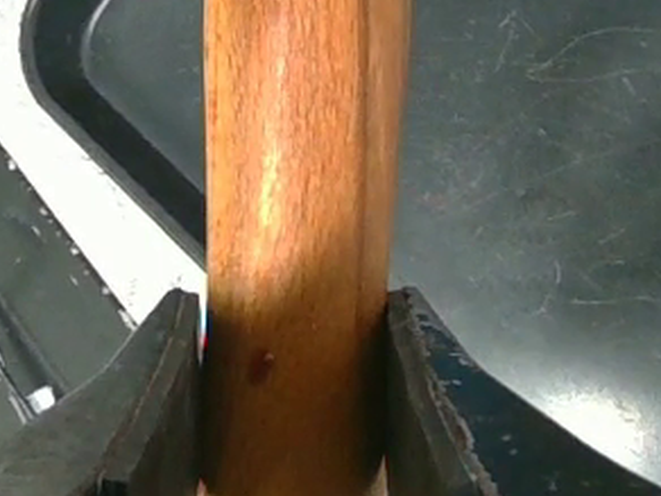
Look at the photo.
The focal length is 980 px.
Ranking the spot at pixel (304, 127) and the spot at pixel (481, 354) by distance from the camera, which comes out farther? Answer: The spot at pixel (481, 354) is further away.
Based on this photo, what's the distance between the spot at pixel (596, 411) and the spot at pixel (367, 127)? Answer: approx 23.1 cm
For this image, determine the depth of the spot at pixel (35, 66). Answer: Roughly 38.6 cm from the viewpoint.
